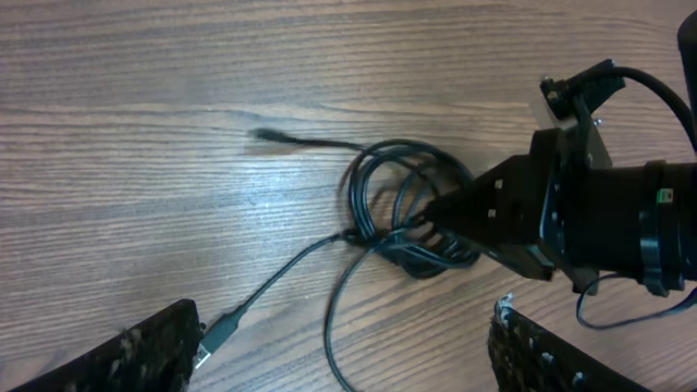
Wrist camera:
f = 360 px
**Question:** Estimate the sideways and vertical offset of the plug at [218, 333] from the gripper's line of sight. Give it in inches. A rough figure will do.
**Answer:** Left: 4 in, then down: 5 in.

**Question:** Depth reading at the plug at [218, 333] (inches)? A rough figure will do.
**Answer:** 10 in.

